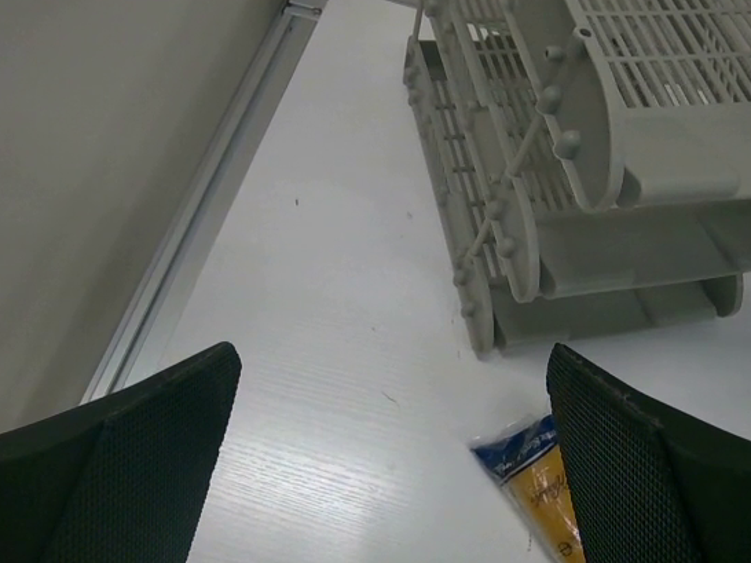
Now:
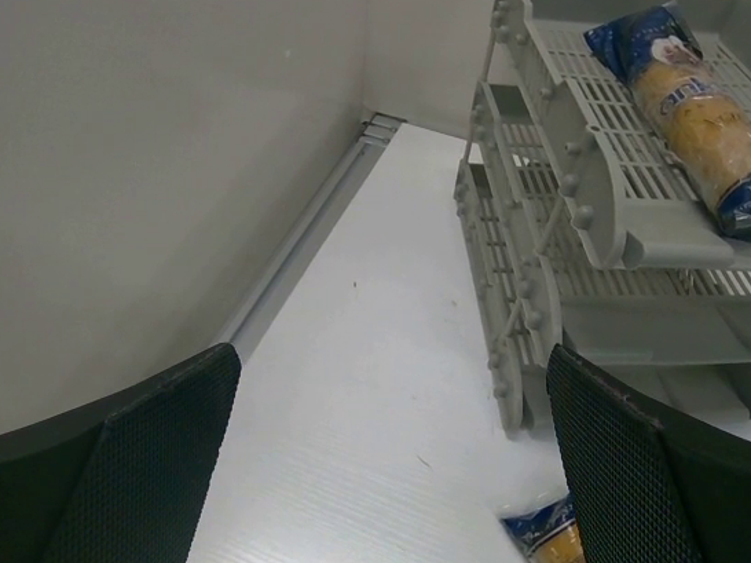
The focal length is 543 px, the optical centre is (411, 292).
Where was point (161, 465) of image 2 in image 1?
on the gripper
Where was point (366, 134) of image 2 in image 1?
[292, 3]
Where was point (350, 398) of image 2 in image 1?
[306, 334]
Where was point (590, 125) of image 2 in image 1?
[579, 28]
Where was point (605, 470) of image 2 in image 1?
on the gripper
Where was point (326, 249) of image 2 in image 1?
[260, 159]
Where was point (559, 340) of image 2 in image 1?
[536, 274]
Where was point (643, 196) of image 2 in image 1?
[633, 104]
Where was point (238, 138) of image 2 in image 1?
[129, 32]
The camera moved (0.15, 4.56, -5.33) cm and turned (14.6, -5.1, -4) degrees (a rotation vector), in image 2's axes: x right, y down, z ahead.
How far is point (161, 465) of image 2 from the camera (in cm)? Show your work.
Same point in image 1: it moves with the camera, so can't triangulate
Depth by eye ≈ 10.6 cm
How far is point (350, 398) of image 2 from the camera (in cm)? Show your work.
Same point in image 1: (306, 334)
Lens distortion: small
With the camera's turn undone = (306, 334) rotated by (-14.6, 5.1, 4) degrees = (344, 471)
Shift in y = 471 - 398 = 73 px
Pixels from centre = 471 - 292 = 179 px
Depth = (focal length × move down - pixels from centre × move ahead) / shift = (543 × 4.56 - 179 × (-5.33)) / 73 = (2476.08 - (-954.07)) / 73 = 3430.15 / 73 = 47.0 cm
